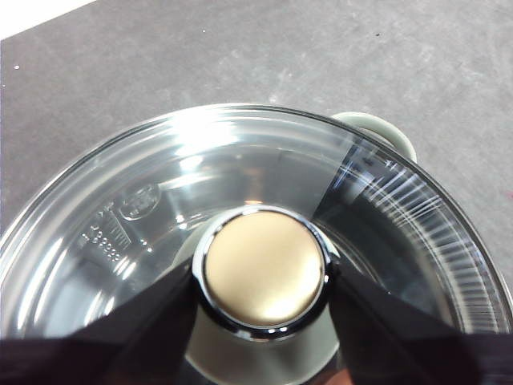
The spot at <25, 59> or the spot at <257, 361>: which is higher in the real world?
spot at <257, 361>
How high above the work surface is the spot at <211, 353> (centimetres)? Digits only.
18.0
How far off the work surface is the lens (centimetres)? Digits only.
30.7
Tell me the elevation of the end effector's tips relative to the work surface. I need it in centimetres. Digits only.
17.9
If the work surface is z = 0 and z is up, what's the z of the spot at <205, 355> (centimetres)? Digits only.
17.9
